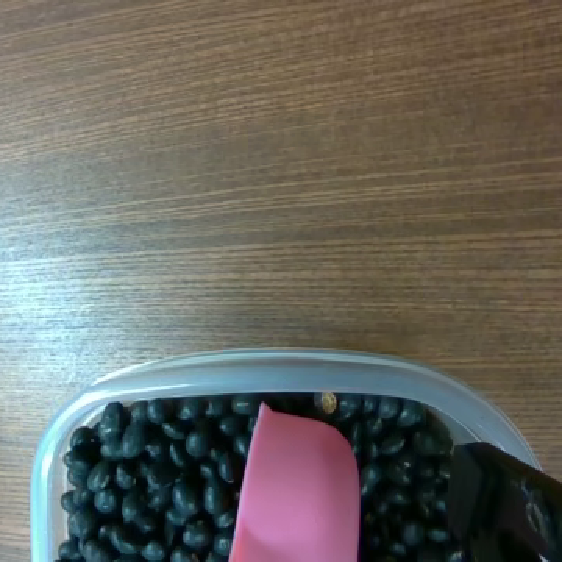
Q1. does the gripper need to shift right to line up with the pink scoop at pixel (297, 512)
Reply YES or NO.
A1. YES

Q2. How far sideways must you move the gripper to be aligned with the bowl at pixel (234, 372)?
A2. Roughly 0.005 meters to the right for the bowl at pixel (234, 372).

Q3. How far past the fingertips, in the pointing direction, is the pink scoop at pixel (297, 512)?
A3. Something like 0.031 meters.

Q4. Please report the distance between the lens and the bowl at pixel (234, 372).
A4. Close to 0.160 meters.

